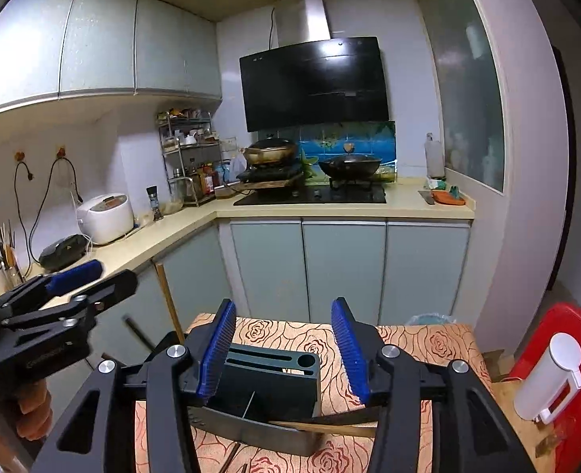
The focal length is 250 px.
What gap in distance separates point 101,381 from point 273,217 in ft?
3.44

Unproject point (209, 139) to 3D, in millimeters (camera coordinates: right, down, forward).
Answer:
(-521, -640, 1449)

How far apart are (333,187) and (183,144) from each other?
87.7 centimetres

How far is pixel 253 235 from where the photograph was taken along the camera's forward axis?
1157 millimetres

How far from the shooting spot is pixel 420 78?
1.06m

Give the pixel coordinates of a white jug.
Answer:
[552,378]

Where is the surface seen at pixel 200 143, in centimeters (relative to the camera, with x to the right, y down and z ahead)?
(-55.3, -58.3, 136.7)

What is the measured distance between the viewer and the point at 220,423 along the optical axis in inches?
9.25

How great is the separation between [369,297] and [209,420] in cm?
97.7

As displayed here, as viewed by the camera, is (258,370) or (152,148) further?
(152,148)

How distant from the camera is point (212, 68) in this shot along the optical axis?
4.338 ft

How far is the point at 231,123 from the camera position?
1.53 metres

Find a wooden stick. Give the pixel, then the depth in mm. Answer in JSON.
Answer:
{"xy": [326, 428], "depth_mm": 156}

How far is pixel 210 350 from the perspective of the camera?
0.08 metres

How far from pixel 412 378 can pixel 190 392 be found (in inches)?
2.72

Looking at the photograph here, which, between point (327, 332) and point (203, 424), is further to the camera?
point (327, 332)

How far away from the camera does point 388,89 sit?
3.804 feet

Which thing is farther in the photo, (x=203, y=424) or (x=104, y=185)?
(x=104, y=185)

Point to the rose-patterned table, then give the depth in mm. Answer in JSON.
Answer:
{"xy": [417, 342], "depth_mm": 408}

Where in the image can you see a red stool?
(580, 330)

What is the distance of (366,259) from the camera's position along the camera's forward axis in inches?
40.42
